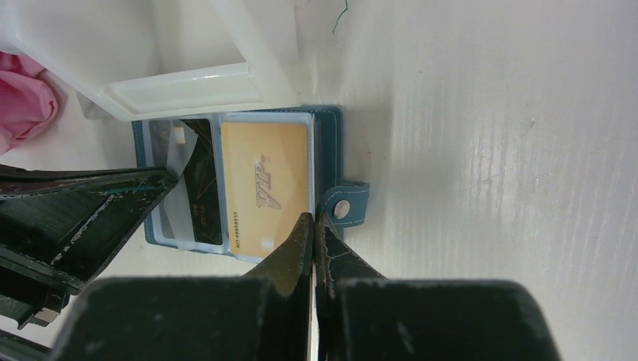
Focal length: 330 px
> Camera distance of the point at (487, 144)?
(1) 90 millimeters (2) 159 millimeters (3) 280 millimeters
(2)
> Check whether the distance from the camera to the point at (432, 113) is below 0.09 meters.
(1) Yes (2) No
(2)
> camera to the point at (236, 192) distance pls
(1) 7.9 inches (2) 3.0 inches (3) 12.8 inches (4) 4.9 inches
(1)
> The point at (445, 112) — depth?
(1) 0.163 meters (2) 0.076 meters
(1)
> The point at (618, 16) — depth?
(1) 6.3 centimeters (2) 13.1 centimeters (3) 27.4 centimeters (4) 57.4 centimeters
(2)
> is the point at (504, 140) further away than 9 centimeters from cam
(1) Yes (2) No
(1)
